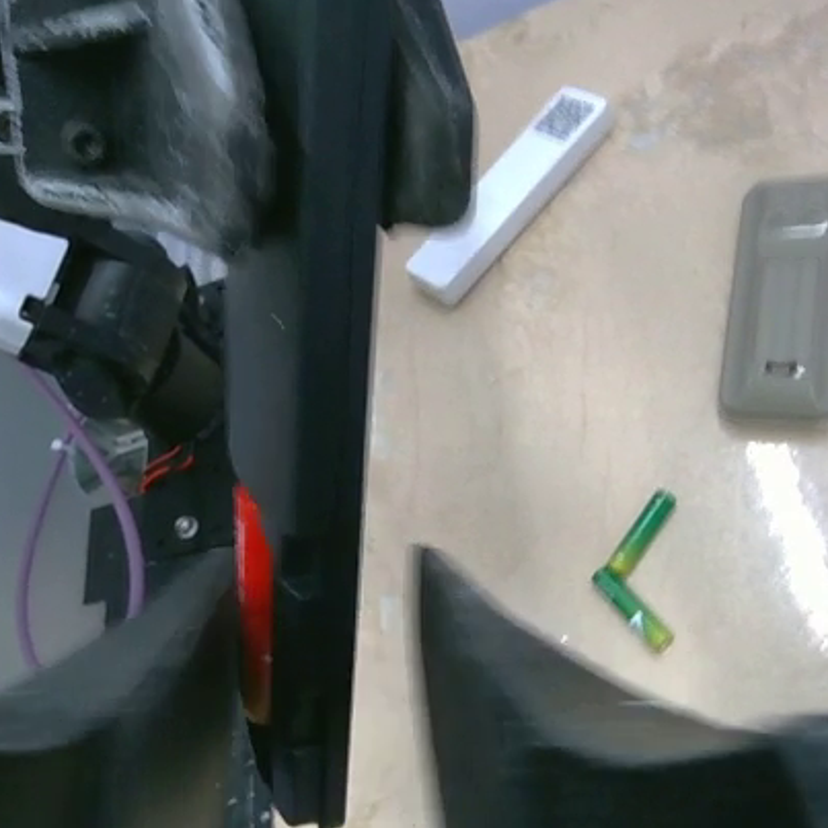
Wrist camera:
The white remote at 510,167 is how far from the camera? I need it in m. Answer in a sentence.
=> From the look of it, the white remote at 510,167 is 0.473 m from the camera.
Locate a grey remote with one point.
=> 787,300
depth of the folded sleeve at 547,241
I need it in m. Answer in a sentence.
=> I can't see the folded sleeve here.
